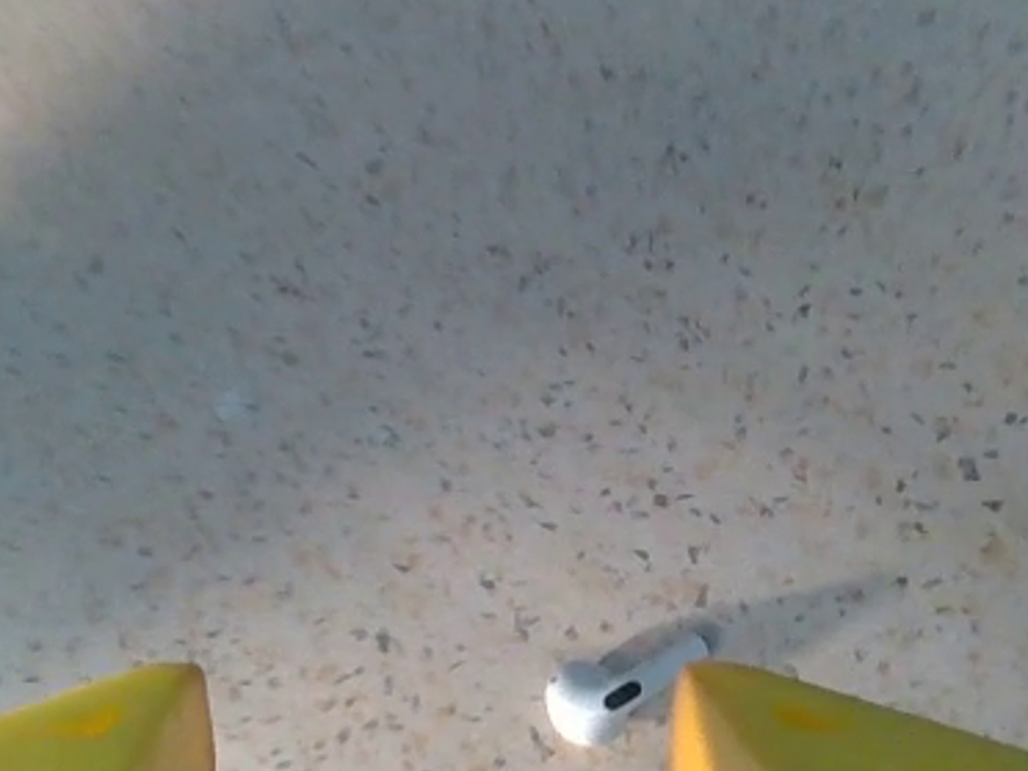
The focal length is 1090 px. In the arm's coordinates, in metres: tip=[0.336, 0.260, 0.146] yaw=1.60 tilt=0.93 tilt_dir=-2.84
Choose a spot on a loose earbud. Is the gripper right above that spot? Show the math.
Loose earbud: at (625, 675)
Spot straight below the gripper: (674, 763)
Offset right in the image ≈ -0.007 m
Offset up in the image ≈ 0.015 m
Image right, in the arm's axes = (cos(yaw), sin(yaw)) = (cos(1.60), sin(1.60)) = (-0.029, 1.000)
Image up, in the arm's axes = (-sin(yaw), cos(yaw)) = (-1.000, -0.029)
Move = offset right * image right + offset up * image up = -0.007 * (-0.029, 1.000) + 0.015 * (-1.000, -0.029) = (-0.015, -0.007) m
New position = tip + move = (0.336, 0.260) + (-0.015, -0.007) = (0.321, 0.253) m
Distance to move = sqrt((-0.015)^2 + (-0.007)^2) = 0.017 m
Lined up (within 0.02 m)? 0.017 < 0.02, so yes
